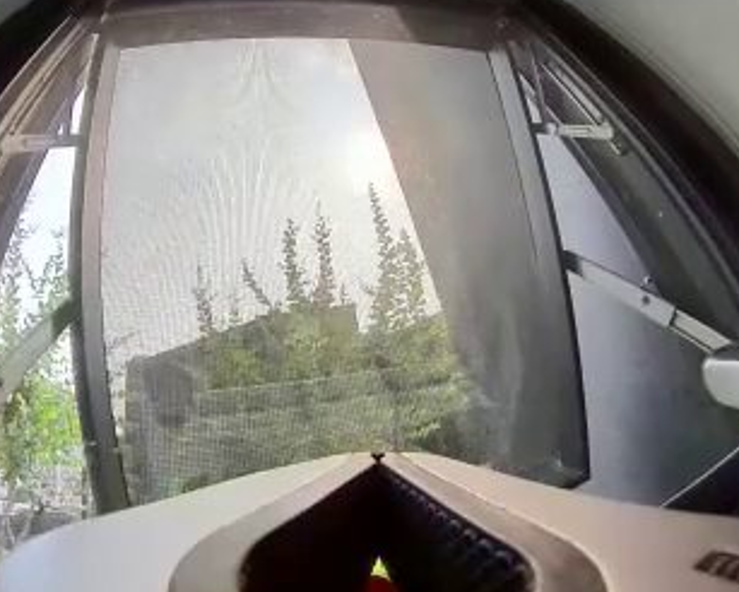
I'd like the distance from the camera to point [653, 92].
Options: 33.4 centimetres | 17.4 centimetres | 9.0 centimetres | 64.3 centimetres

33.4 centimetres

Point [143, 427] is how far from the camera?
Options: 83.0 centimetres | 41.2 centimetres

41.2 centimetres

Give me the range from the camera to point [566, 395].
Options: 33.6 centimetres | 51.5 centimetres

51.5 centimetres

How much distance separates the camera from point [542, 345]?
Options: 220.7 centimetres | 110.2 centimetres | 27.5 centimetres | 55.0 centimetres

55.0 centimetres

